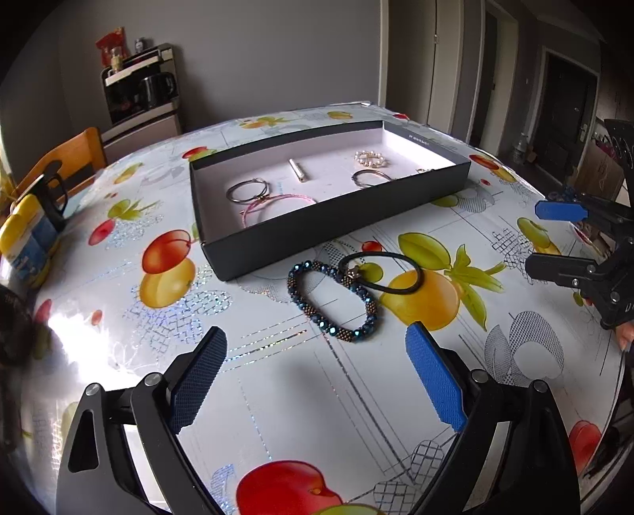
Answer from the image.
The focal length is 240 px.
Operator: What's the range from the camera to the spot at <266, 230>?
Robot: It's 0.16 metres away.
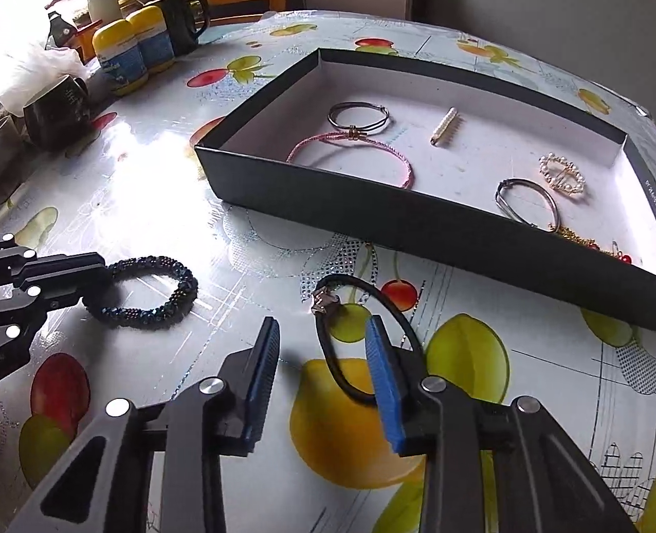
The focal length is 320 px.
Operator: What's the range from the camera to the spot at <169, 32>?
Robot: It's 0.35 metres away.
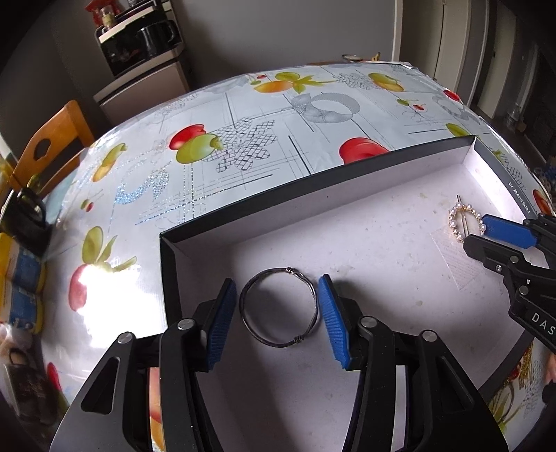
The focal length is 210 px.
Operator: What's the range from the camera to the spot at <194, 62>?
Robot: It's 0.81 metres away.
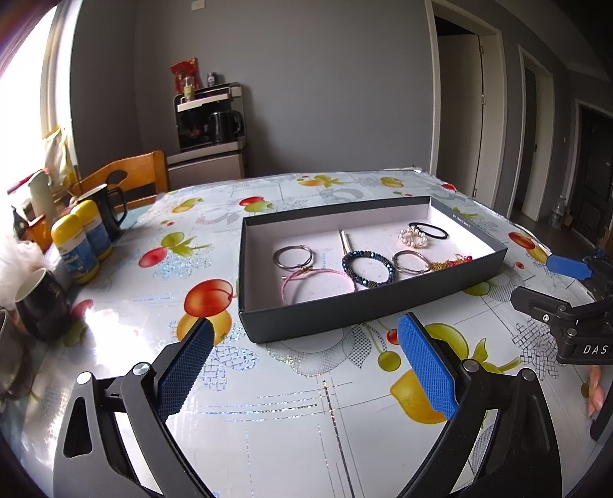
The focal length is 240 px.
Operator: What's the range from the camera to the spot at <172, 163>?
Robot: It's 0.95 metres away.
